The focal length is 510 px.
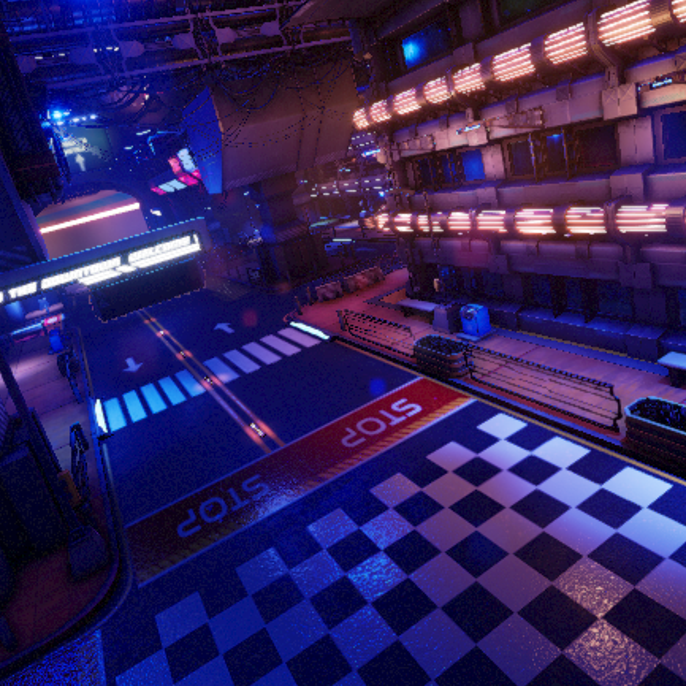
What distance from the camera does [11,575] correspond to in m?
12.5

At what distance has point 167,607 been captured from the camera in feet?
36.4

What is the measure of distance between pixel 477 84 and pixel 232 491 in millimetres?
14298

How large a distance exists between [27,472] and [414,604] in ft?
32.3

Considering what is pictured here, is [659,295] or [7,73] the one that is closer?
[7,73]

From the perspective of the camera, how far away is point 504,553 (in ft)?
34.4

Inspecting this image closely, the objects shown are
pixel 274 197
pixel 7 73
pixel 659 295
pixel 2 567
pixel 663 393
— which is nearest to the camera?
pixel 7 73

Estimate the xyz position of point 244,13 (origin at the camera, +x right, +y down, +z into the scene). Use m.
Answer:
(-5.34, -17.92, 25.75)

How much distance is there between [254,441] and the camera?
1671 cm

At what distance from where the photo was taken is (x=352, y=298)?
28.6 meters

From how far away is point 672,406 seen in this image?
11524mm

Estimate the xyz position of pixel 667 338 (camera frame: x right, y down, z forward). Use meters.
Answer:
(9.12, -0.21, 14.93)

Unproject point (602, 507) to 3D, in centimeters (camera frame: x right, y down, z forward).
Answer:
(526, 329, 1102)

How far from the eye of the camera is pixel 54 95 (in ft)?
74.4

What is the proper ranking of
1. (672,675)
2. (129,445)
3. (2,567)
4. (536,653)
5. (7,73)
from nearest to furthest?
1. (672,675)
2. (536,653)
3. (7,73)
4. (2,567)
5. (129,445)

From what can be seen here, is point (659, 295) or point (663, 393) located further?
point (659, 295)

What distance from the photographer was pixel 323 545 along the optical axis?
38.5 ft

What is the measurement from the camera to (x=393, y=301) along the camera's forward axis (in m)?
26.3

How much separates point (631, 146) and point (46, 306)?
167 feet

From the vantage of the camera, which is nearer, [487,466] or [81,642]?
[81,642]

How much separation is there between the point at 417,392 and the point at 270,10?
23.0 meters

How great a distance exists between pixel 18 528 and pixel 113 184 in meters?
53.5

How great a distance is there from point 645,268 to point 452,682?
1142cm
